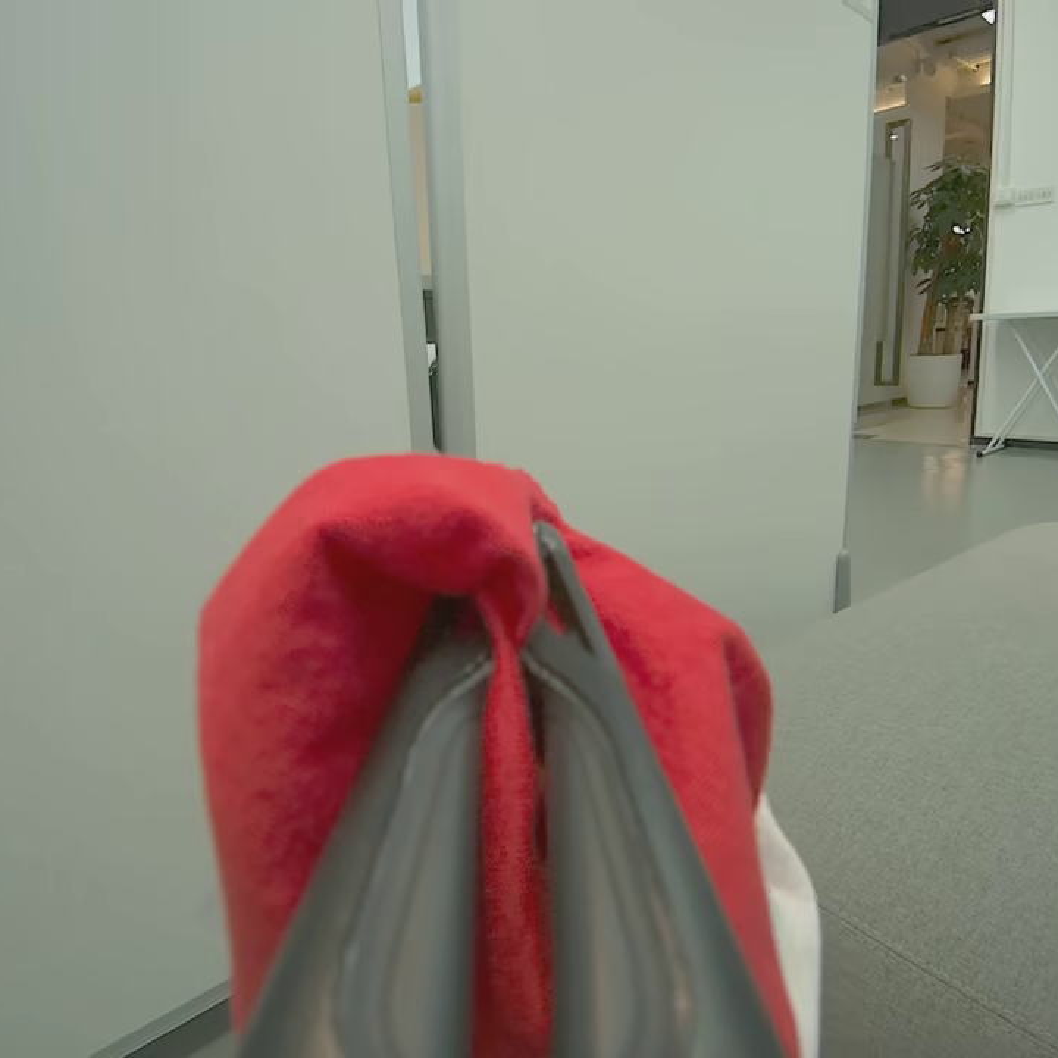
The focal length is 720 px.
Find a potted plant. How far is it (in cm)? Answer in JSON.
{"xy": [952, 200], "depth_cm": 391.8}
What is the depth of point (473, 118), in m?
0.75
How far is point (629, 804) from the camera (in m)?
0.06
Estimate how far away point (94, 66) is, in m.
0.52
